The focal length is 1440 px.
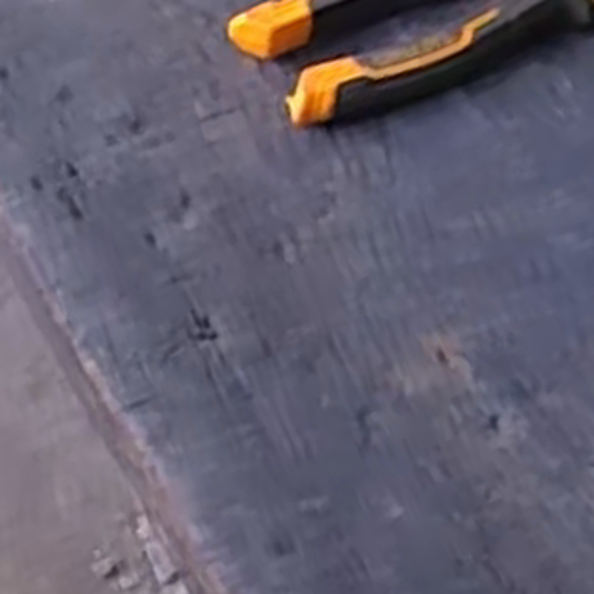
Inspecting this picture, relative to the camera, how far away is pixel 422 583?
434 millimetres

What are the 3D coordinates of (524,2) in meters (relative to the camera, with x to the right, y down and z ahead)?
(0.085, -0.111, 0.543)

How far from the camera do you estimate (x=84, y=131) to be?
518 millimetres

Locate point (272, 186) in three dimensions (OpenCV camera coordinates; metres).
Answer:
(-0.009, -0.039, 0.514)

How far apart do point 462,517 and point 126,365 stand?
0.383 feet

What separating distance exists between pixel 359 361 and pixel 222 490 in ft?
0.219

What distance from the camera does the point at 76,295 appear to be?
1.574 ft

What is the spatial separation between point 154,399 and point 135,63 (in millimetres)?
144

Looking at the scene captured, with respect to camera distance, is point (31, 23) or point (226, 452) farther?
point (31, 23)

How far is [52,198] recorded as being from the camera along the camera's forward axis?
19.74 inches

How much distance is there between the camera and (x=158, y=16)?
552mm

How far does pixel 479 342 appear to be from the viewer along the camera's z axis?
48.3cm

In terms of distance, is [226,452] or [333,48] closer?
[226,452]

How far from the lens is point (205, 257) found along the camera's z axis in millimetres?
493

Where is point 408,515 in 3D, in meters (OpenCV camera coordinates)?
(0.034, 0.067, 0.446)

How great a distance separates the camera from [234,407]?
462 mm

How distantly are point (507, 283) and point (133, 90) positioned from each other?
0.507 feet

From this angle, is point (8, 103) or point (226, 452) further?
point (8, 103)

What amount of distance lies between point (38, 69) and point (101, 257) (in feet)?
0.295

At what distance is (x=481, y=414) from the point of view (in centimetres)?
46.8

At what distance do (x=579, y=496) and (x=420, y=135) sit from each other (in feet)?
0.486
